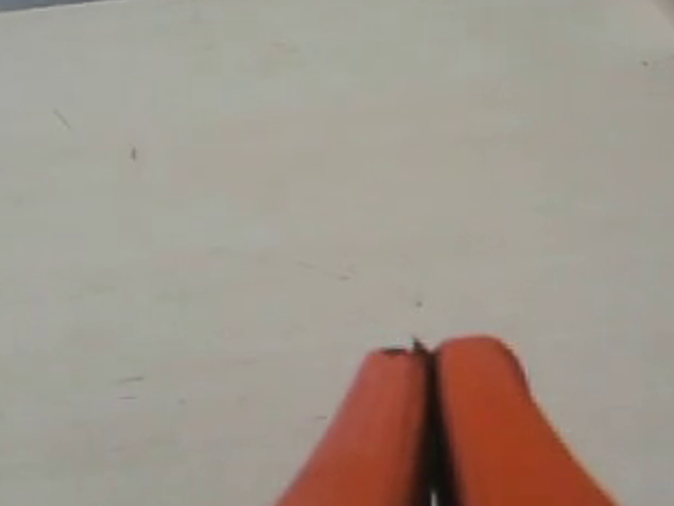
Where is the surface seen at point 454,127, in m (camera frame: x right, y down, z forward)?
(0.061, -0.065, 0.550)

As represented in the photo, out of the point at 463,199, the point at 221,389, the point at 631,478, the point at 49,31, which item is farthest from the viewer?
the point at 49,31

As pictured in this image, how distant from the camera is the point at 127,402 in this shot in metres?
0.43

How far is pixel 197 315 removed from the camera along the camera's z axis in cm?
45.9

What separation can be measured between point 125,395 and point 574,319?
0.585ft

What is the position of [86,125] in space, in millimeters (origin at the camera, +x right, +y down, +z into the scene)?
(-133, -69, 585)

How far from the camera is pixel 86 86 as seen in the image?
0.62 meters

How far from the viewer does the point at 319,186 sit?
1.709 ft

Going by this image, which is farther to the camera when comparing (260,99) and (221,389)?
(260,99)

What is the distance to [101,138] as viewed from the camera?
1.882 ft

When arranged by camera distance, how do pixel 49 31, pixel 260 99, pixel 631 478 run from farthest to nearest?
pixel 49 31
pixel 260 99
pixel 631 478

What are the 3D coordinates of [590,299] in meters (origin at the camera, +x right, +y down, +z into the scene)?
(0.104, 0.020, 0.441)

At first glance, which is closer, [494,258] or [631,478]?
[631,478]

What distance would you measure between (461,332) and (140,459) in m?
0.13

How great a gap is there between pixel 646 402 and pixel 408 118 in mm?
220

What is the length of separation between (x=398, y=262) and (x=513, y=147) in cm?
10.3

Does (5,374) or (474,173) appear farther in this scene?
(474,173)

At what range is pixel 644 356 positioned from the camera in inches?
16.35

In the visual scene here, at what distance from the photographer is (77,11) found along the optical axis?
694 millimetres

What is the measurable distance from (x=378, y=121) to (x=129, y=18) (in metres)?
0.21

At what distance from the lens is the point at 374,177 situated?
0.52m

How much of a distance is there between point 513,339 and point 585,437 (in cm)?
5.6

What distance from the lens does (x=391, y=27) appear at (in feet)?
2.11
